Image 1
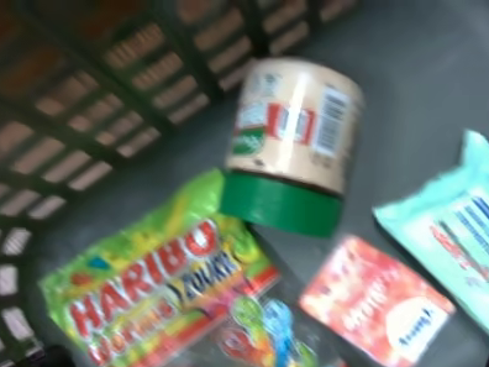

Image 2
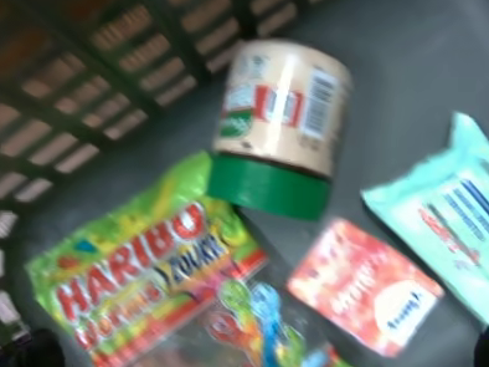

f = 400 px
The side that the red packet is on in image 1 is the right.
